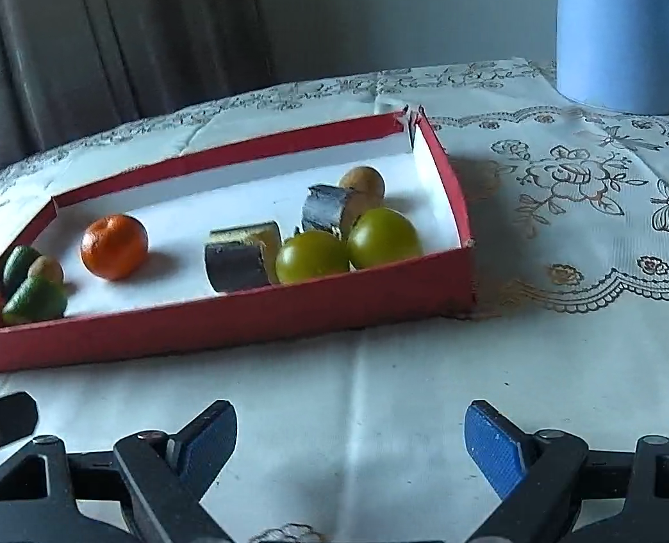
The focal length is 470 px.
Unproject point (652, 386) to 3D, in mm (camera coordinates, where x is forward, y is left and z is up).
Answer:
(152, -123, -43)

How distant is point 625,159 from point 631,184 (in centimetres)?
3.9

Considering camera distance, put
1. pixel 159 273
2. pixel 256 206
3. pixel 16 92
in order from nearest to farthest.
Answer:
pixel 159 273
pixel 256 206
pixel 16 92

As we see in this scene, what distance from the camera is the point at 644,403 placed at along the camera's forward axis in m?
0.15

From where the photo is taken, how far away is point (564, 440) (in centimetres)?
8.6

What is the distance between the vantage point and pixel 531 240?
24.6cm

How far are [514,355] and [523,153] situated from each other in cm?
21.0

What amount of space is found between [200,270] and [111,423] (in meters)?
0.11

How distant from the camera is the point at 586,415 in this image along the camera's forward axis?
151 mm

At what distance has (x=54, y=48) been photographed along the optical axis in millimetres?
756

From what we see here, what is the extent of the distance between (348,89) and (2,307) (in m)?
0.45

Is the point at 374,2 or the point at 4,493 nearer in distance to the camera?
the point at 4,493

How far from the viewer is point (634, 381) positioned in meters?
0.16

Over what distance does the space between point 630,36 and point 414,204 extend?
0.30 meters

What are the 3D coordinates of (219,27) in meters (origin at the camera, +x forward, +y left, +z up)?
(1.162, 0.316, 0.666)

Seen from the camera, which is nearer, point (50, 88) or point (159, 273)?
point (159, 273)

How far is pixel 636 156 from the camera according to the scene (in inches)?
11.79

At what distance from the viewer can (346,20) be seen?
1.13 meters

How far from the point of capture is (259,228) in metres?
0.24

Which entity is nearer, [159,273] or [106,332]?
[106,332]

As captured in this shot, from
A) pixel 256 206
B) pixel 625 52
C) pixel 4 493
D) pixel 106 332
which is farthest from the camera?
pixel 625 52

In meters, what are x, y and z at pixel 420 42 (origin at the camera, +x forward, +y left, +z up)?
(1.087, -0.208, 0.573)

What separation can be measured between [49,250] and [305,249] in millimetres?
253
